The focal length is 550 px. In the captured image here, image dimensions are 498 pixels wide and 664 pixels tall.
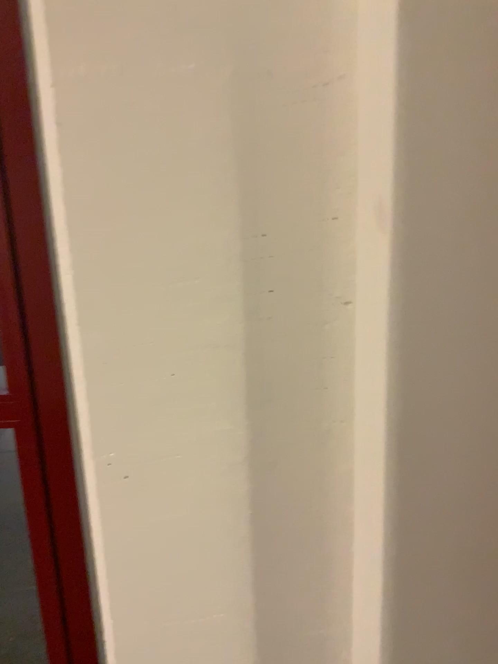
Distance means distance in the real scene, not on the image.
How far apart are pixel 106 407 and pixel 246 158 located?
392mm

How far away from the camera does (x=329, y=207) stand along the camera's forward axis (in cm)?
76

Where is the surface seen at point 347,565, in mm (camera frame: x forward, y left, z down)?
(895, -162, 391)

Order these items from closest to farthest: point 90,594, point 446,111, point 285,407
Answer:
point 446,111 → point 285,407 → point 90,594

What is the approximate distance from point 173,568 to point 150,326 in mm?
382

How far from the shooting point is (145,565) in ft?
2.74

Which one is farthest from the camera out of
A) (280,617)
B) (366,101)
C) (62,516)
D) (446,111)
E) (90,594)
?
(62,516)

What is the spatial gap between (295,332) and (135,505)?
1.14ft

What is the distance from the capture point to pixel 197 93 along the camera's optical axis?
69 cm

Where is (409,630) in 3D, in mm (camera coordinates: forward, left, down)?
(827, -243, 459)

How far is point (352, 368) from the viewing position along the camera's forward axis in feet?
2.56

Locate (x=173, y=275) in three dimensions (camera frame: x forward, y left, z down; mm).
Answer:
(742, 100, -67)

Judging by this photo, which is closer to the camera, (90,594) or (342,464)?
(342,464)

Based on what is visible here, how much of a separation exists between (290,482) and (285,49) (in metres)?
0.61

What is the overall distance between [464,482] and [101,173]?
0.65m

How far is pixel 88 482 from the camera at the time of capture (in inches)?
32.0

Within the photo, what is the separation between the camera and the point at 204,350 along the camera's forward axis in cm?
77

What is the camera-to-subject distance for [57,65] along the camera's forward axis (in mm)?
667

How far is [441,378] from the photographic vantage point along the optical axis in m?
0.73

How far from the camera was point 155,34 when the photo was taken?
673mm

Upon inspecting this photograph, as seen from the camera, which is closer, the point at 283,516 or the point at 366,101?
the point at 366,101

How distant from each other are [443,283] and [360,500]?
0.35m

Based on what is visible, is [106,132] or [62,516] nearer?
[106,132]
